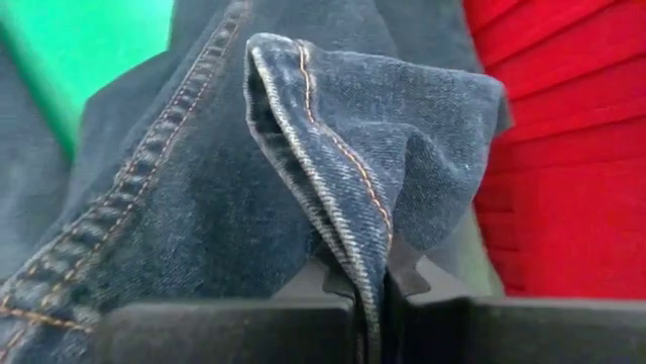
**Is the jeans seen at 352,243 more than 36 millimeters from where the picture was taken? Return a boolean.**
True

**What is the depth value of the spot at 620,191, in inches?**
8.0 inches

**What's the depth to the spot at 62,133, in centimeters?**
22.0 centimeters

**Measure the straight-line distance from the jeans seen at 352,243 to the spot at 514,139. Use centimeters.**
25.0 centimeters

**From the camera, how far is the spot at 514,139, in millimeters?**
269 millimeters

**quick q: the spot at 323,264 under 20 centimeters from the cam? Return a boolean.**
True

